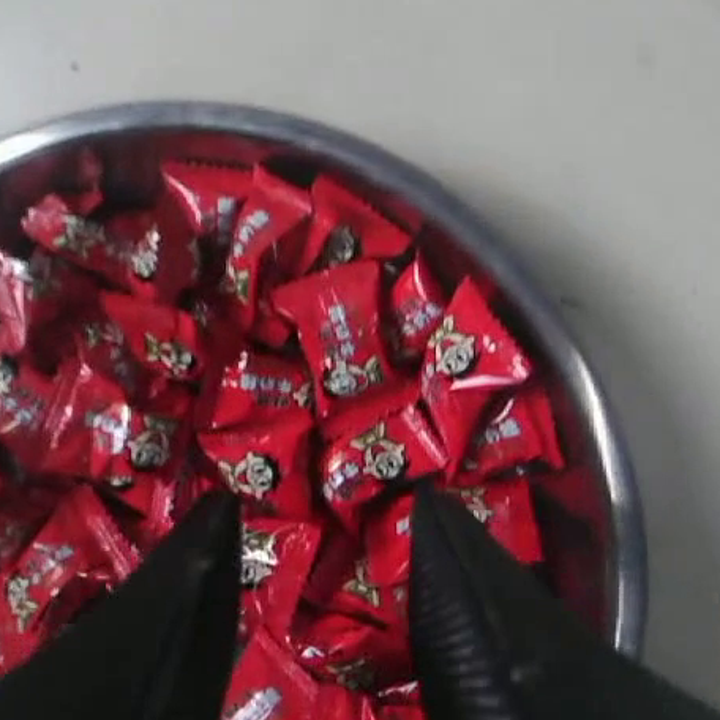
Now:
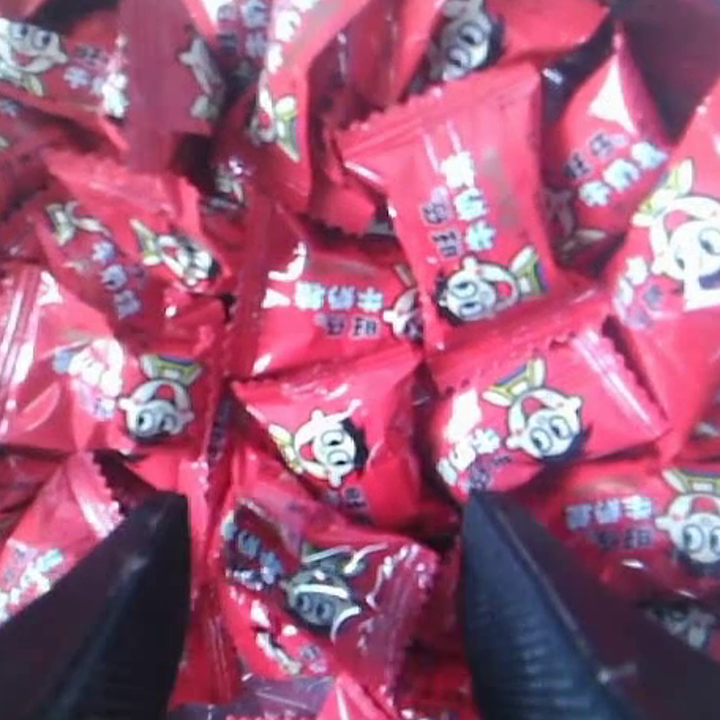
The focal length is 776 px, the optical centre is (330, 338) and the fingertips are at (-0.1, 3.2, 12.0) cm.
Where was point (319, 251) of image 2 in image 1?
[256, 356]
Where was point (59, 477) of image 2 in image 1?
[69, 500]
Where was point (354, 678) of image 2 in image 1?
[264, 620]
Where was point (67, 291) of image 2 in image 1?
[97, 375]
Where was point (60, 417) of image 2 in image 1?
[83, 455]
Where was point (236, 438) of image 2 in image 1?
[195, 471]
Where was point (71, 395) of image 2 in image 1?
[92, 441]
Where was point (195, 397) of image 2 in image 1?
[172, 442]
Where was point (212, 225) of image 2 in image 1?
[196, 337]
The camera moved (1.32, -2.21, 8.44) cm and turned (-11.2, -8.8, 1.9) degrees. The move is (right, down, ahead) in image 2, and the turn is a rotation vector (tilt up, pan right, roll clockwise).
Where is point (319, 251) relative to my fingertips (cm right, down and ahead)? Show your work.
In image 1: (256, 356)
Lens distortion: small
With the camera's turn undone = (256, 356) rotated by (11.2, 8.8, -1.9) degrees = (374, 203)
Disparity in x = 374 - 319 = 55 px
Pixels from centre = 374 - 330 = 44 px
Depth = (focal length * move right - pixels from centre * move ahead) / disparity = (776 * 1.32 - 44 * 8.44) / 55 = (1024.32 - 371.36) / 55 = 652.96 / 55 = 11.9 cm
Right of the camera = (x - centre x) * depth / focal length = (319 - 330) * 11.9 / 776 = -0.2 cm
Down from the camera = (y - centre y) * depth / focal length = (251 - 338) * 11.9 / 776 = -1.3 cm
From the fingertips = (right, down, depth) - fingertips = (-0.2, -1.3, 11.9) - (-0.1, 3.2, 12.0) = (-0.1, -4.5, -0.1) cm
Between the fingers? no
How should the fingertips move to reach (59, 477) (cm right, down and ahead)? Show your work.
In image 1: (69, 500)
Lens distortion: small
With the camera's turn undone = (69, 500) rotated by (11.2, 8.8, -1.9) degrees = (203, 349)
Disparity in x = 203 - 59 = 144 px
Pixels from centre = 203 - 330 = -127 px
Depth = (focal length * move right - pixels from centre * move ahead) / disparity = (776 * 1.32 - (-127) * 8.44) / 144 = (1024.32 - (-1071.88)) / 144 = 2096.2 / 144 = 14.6 cm
Right of the camera = (x - centre x) * depth / focal length = (59 - 330) * 14.6 / 776 = -5.1 cm
Down from the camera = (y - centre y) * depth / focal length = (477 - 338) * 14.6 / 776 = 2.6 cm
From the fingertips = (right, down, depth) - fingertips = (-5.1, 2.6, 14.6) - (-0.1, 3.2, 12.0) = (-5.0, -0.6, 2.6) cm
Between the fingers? no
